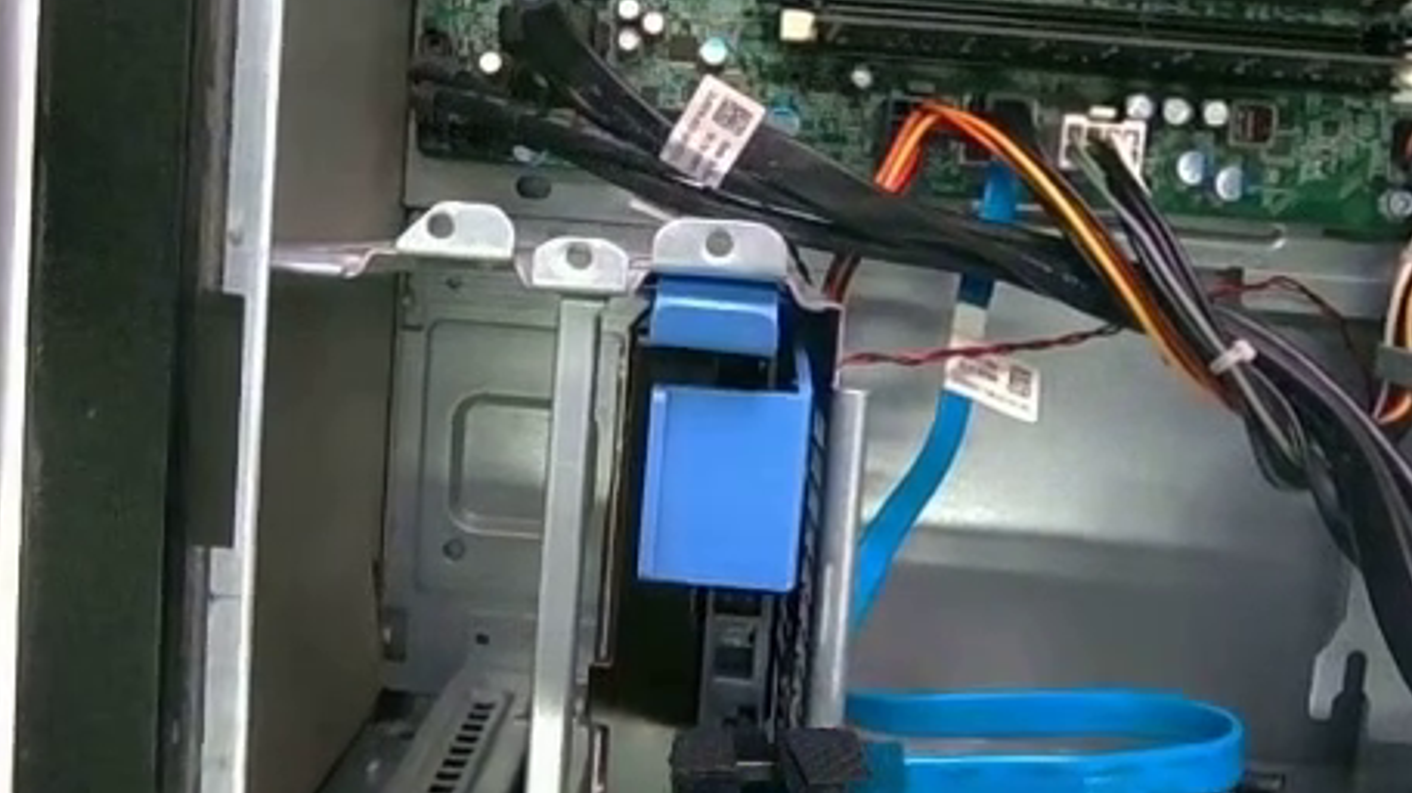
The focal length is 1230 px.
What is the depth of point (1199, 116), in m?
0.29
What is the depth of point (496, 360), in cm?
31.7
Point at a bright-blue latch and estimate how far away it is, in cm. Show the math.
Position in the image: (726, 450)
Endpoints: (723, 586), (736, 279)
Size in pixels = sqrt((736 - 723)^2 + (586 - 279)^2) = 307 px
Real size ≈ 4.0 cm
Distance = focal length * real size / size in pixels = 1230 * 4.0 / 307 = 16.0 cm
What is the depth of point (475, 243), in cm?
15.8
